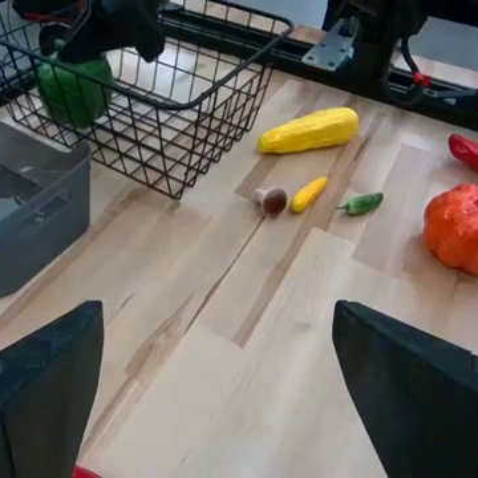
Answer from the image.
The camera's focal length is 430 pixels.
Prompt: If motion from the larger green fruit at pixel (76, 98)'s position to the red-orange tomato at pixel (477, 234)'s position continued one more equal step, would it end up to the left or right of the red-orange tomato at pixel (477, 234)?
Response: right

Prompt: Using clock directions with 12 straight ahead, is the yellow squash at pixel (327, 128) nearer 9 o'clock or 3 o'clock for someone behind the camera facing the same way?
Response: 3 o'clock

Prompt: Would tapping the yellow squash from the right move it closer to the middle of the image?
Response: yes

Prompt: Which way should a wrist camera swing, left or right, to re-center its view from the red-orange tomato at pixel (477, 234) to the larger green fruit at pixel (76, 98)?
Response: left

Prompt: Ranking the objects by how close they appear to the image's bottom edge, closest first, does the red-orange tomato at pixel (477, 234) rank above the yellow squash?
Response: yes

